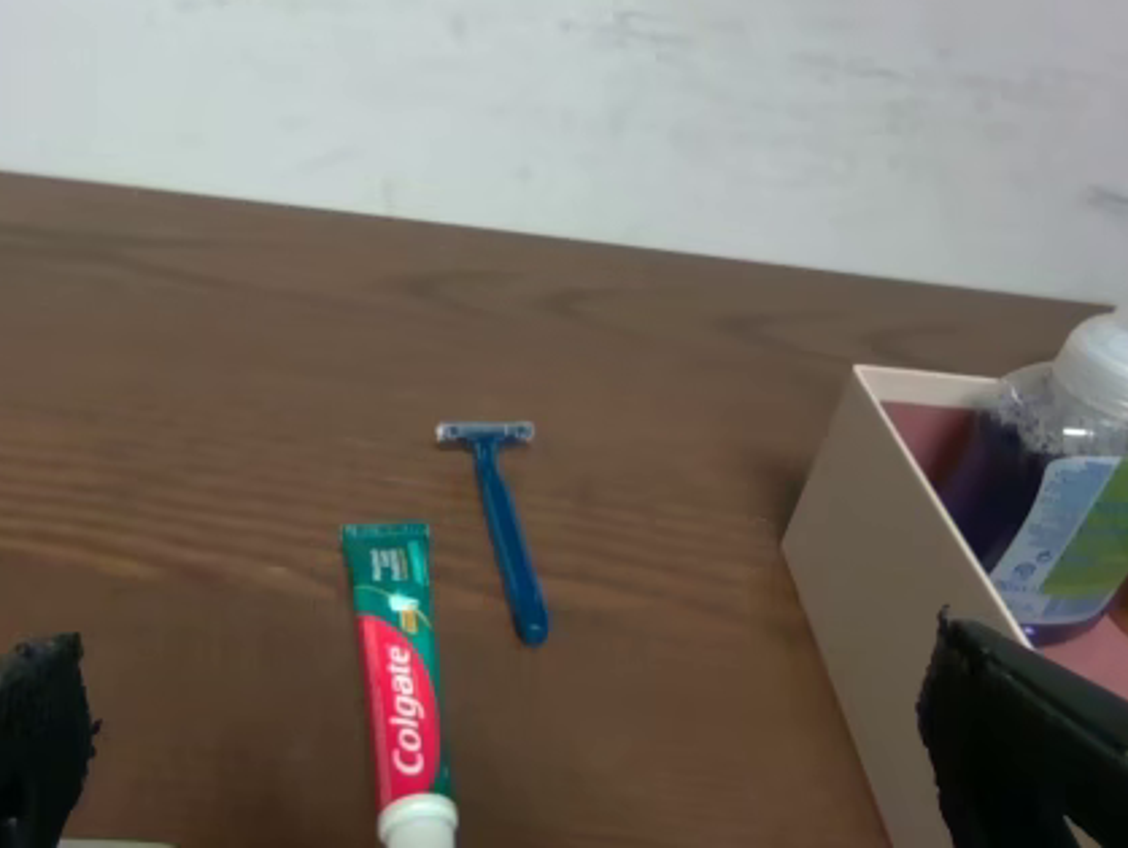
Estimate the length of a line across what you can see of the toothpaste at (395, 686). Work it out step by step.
Actual size ≈ 2.2 cm
Opposite edges: (368, 689), (438, 682)
Size in pixels = √((438 - 368)² + (689 - 682)²) = 70 px
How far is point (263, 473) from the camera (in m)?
0.371
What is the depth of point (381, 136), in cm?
58.7
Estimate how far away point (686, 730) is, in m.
0.288
